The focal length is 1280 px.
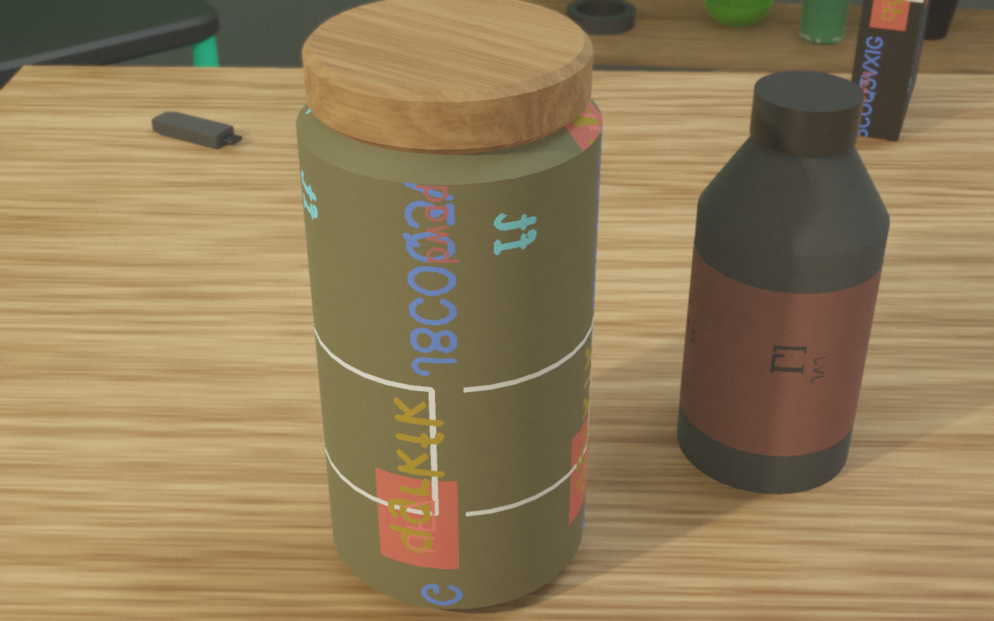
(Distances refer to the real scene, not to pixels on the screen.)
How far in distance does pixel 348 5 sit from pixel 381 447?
2718mm

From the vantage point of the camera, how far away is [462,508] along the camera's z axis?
12.91 inches

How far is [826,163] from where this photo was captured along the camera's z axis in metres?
0.352

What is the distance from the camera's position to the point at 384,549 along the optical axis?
0.342 m

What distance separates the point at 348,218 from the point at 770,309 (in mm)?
133

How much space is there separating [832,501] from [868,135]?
0.917ft

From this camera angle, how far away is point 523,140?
28.3cm

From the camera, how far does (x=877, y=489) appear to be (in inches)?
15.68

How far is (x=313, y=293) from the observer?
32.3cm

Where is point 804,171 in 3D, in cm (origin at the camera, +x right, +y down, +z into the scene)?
(8.4, -3.8, 35.2)

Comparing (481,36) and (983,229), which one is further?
(983,229)

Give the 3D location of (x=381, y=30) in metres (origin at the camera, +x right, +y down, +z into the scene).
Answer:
(-0.027, -0.066, 0.304)

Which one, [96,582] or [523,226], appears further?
[96,582]

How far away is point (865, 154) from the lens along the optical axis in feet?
1.991

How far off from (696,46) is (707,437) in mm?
1561

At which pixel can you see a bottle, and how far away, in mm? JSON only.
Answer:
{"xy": [783, 293], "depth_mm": 359}

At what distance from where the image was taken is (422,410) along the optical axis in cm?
31.2

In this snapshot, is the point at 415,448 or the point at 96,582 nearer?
the point at 415,448
